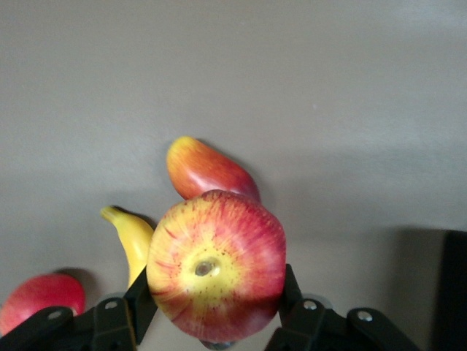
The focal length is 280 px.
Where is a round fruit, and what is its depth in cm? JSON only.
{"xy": [41, 300], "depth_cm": 29.0}
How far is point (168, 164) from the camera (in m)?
0.299
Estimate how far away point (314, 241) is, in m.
0.343
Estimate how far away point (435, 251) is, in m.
0.341
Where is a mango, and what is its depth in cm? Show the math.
Location: (208, 168)
Edge pixels: (167, 166), (246, 171)
Size in pixels = sqrt((246 - 167)**2 + (171 - 166)**2) = 79 px
Actual size ~ 8.4 cm
Depth = focal length * actual size / size in pixels = 280 * 8.4 / 79 = 29.8 cm
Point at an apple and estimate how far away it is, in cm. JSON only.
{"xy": [216, 267], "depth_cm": 12.1}
